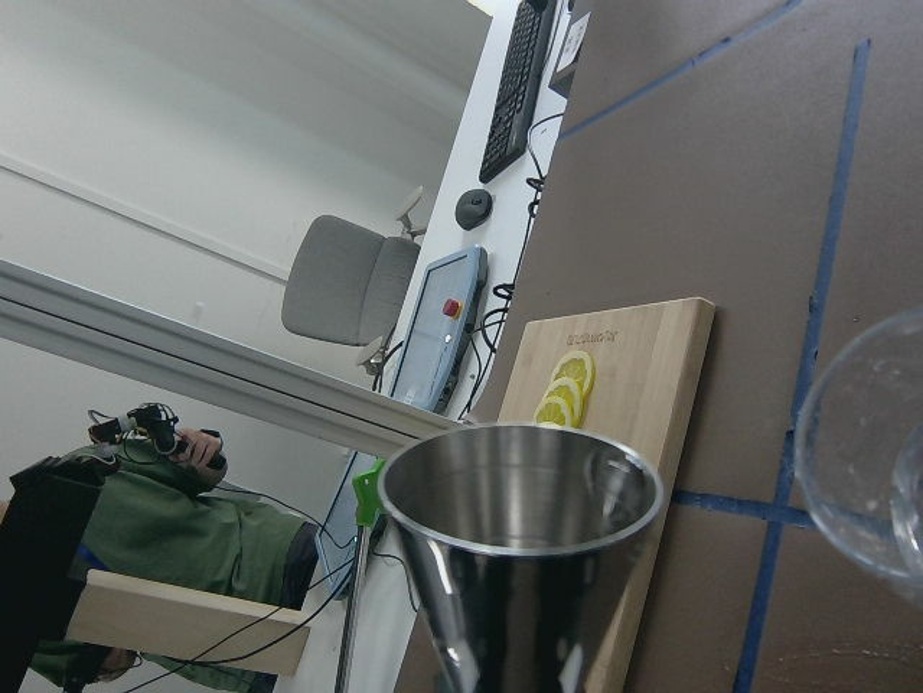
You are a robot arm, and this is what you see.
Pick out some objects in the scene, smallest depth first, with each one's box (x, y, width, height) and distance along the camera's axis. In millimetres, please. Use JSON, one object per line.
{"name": "wooden cutting board", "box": [499, 297, 215, 396], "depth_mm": 509}
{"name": "lemon slice", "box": [534, 396, 39, 31], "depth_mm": 570}
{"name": "lemon slice", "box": [545, 375, 38, 52], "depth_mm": 574}
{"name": "lemon slice", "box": [552, 351, 44, 47], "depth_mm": 578}
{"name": "black computer mouse", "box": [456, 189, 36, 41], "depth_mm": 1237}
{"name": "black keyboard", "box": [479, 0, 78, 183], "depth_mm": 1251}
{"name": "gray office chair", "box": [281, 215, 139, 131], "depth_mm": 2193}

